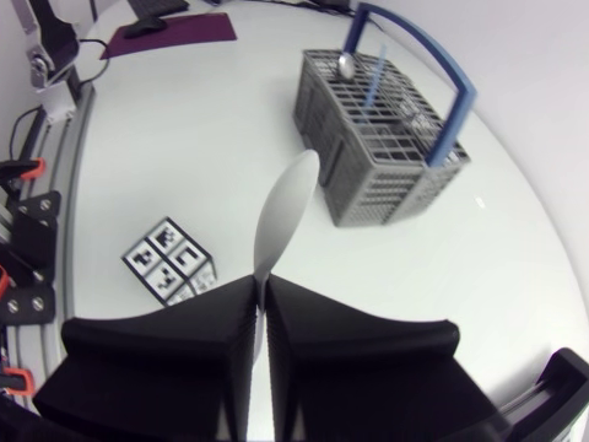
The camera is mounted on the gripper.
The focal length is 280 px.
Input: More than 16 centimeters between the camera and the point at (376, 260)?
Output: yes
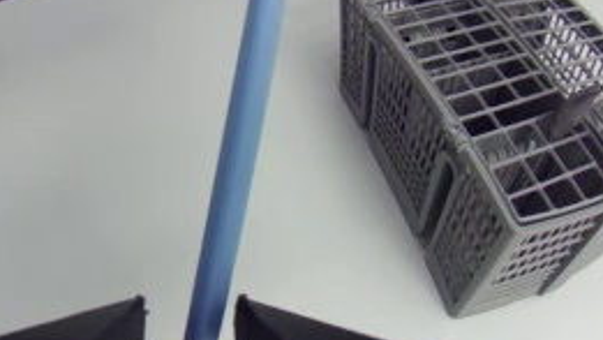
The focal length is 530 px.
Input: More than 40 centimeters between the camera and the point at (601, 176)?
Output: no
